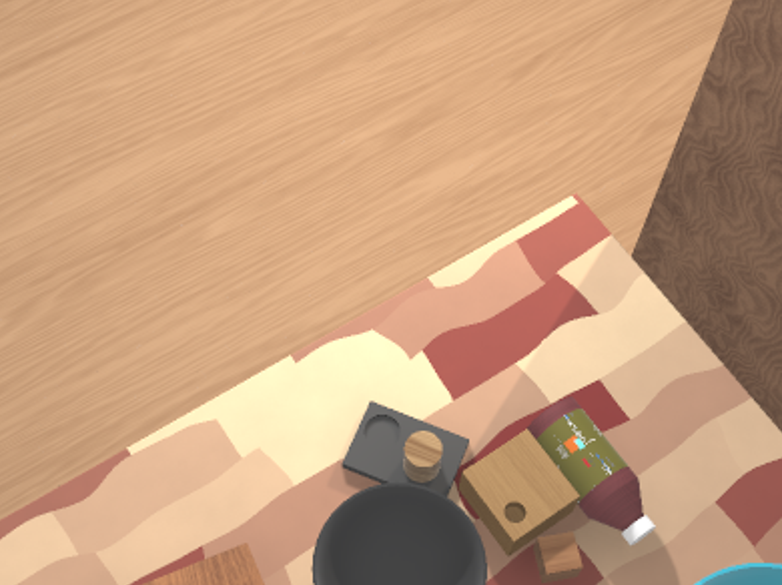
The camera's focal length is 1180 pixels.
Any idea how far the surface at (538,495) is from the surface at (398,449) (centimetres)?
15.1 cm
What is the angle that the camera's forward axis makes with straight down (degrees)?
28 degrees
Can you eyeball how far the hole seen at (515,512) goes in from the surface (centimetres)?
1.5 cm
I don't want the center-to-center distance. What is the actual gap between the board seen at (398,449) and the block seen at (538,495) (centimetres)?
0.7 cm
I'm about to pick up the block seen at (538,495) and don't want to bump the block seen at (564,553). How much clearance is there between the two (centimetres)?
0.7 cm
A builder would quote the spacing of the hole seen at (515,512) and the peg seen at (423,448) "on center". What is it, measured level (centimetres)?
10.5 cm
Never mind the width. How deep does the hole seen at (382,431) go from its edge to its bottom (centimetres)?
0.4 cm
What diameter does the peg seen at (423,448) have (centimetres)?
3.7 cm
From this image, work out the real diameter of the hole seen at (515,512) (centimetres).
2.1 cm
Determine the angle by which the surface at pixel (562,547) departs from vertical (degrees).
90 degrees
